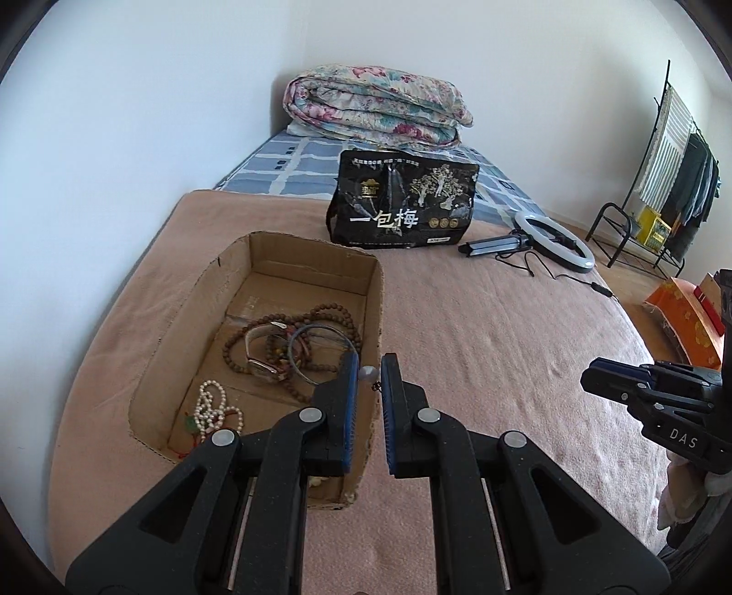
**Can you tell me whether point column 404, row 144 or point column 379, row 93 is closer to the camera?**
point column 379, row 93

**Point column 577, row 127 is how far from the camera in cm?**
129.5 centimeters

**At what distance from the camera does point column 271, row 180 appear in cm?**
60.6 centimeters

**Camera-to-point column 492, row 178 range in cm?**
100.7 centimeters

